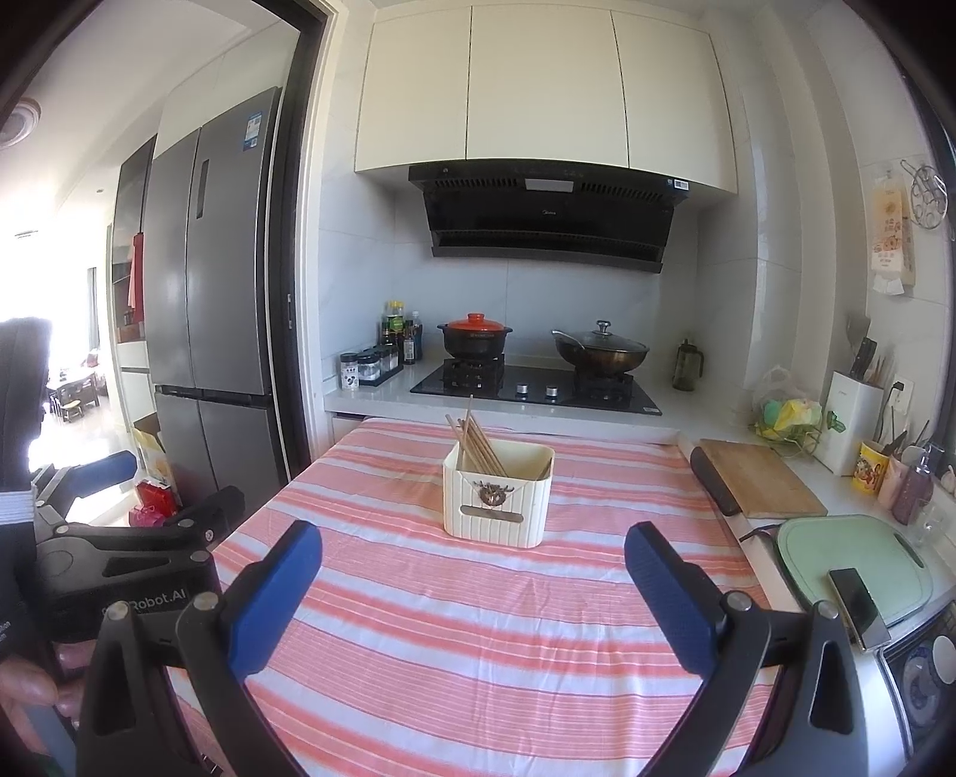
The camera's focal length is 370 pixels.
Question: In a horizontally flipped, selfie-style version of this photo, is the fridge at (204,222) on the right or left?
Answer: right

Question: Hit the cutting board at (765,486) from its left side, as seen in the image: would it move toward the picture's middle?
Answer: no

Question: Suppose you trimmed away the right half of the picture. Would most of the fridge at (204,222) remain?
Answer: yes

